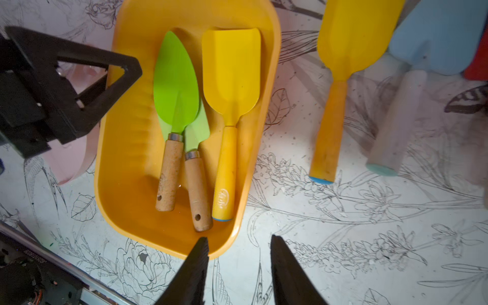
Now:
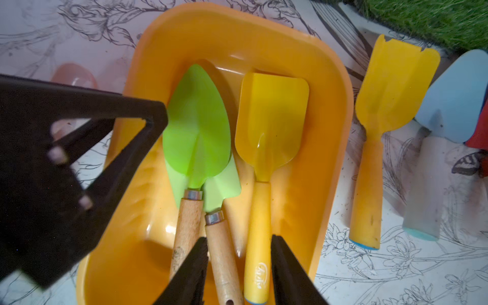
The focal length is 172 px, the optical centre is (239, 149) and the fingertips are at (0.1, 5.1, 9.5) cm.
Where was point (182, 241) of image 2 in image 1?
[164, 169]
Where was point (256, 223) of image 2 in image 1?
[221, 159]
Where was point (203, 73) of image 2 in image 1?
[174, 38]
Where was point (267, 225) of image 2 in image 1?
[231, 161]
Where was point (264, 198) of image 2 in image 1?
[229, 139]
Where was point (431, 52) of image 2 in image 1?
out of view
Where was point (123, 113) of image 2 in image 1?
[102, 59]
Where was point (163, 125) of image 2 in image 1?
[137, 74]
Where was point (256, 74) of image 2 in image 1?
[216, 31]
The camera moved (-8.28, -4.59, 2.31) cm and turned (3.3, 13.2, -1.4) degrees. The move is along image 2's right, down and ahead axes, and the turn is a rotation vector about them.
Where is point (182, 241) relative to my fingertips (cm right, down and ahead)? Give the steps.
Same point in image 1: (164, 169)
Lens distortion: small
With the camera's turn undone = (164, 169) rotated by (-3.3, -13.2, 1.4) degrees = (109, 180)
Disparity in x = 109 - 182 = -73 px
Pixels from centre = 109 - 239 = -130 px
Depth = (focal length * move right - pixels from centre * move ahead) / disparity = (172 * (-8.28) - (-130) * 2.31) / (-73) = (-1424.16 - (-300.3)) / (-73) = -1123.86 / (-73) = 15.4 cm
Right of the camera ~ -5.1 cm
Down from the camera ~ 7.8 cm
Offset = (right, down, depth) - fingertips = (-5.1, 7.8, 15.4) - (0.1, 5.1, 9.5) = (-5.2, 2.7, 5.9) cm
Would the fingertips close on that exact spot? no
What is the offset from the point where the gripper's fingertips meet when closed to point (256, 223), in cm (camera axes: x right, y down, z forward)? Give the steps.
Same point in image 1: (221, 159)
Lens distortion: small
With the camera's turn undone = (221, 159) rotated by (-3.3, -13.2, 1.4) degrees = (179, 169)
Disparity in x = 179 - 256 = -77 px
Pixels from centre = 179 - 239 = -60 px
Depth = (focal length * move right - pixels from centre * move ahead) / disparity = (172 * (-8.28) - (-60) * 2.31) / (-77) = (-1424.16 - (-138.6)) / (-77) = -1285.56 / (-77) = 16.7 cm
Right of the camera ~ 1.6 cm
Down from the camera ~ 6.7 cm
Offset = (right, down, depth) - fingertips = (1.6, 6.7, 16.7) - (0.1, 5.1, 9.5) = (1.5, 1.6, 7.2) cm
Would the fingertips close on that exact spot? no
